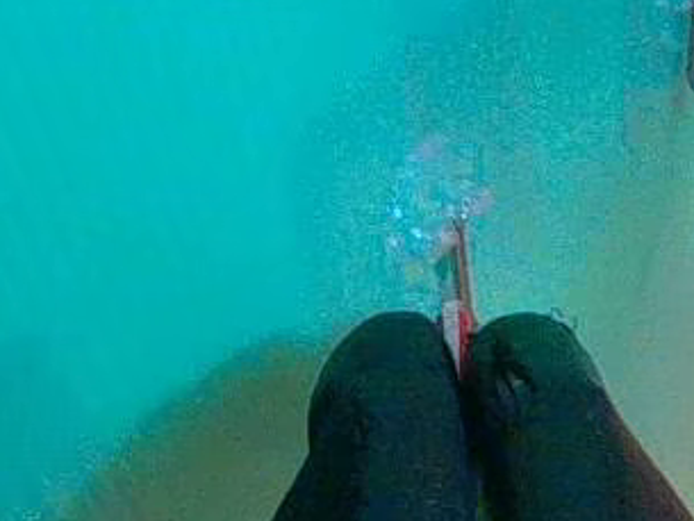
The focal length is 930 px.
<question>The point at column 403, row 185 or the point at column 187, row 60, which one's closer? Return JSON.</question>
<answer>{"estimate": "point at column 187, row 60"}</answer>
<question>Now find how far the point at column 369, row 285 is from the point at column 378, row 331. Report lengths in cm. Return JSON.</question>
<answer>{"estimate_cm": 2.7}</answer>
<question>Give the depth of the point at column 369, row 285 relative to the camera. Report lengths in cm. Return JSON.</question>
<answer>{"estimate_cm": 12.1}</answer>
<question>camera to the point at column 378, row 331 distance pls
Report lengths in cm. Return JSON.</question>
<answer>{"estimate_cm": 9.5}</answer>
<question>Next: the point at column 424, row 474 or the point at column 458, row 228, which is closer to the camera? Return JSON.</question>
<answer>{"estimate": "point at column 424, row 474"}</answer>
